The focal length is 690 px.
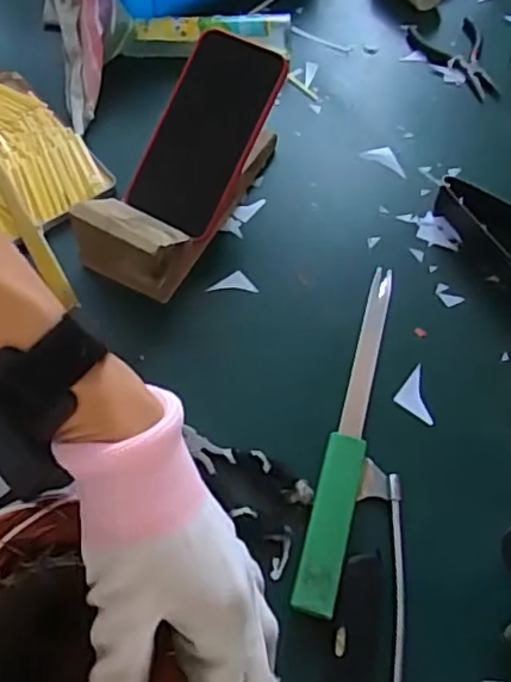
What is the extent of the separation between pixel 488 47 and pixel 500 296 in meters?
0.318

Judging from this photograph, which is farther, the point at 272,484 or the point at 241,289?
the point at 241,289

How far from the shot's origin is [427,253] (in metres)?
0.583

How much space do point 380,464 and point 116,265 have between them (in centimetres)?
24.7

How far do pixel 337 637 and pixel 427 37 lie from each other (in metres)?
0.616

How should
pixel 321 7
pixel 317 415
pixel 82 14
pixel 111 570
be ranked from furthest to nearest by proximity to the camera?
pixel 321 7, pixel 82 14, pixel 317 415, pixel 111 570

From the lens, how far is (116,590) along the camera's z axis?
0.272 meters

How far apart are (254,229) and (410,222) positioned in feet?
0.448

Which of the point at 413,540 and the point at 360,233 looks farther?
the point at 360,233

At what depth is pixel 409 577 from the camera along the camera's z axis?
0.447 meters

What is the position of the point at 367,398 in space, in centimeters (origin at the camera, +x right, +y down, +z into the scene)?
(8.1, 4.1, 50.8)

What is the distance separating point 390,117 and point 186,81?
224 mm

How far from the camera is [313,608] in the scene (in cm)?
42.7

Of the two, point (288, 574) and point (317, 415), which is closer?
point (288, 574)

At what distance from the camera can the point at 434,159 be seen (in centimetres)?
63.8

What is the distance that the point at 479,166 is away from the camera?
0.635 metres

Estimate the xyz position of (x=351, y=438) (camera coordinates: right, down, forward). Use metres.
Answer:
(0.068, 0.067, 0.490)

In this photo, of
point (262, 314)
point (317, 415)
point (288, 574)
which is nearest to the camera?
point (288, 574)

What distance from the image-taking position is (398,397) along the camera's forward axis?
51.4cm

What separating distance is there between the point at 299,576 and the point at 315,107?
44.7 centimetres

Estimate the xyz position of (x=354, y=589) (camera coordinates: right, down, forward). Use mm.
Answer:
(61, 152, 438)

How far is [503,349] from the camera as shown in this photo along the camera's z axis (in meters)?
0.538

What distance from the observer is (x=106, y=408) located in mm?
265
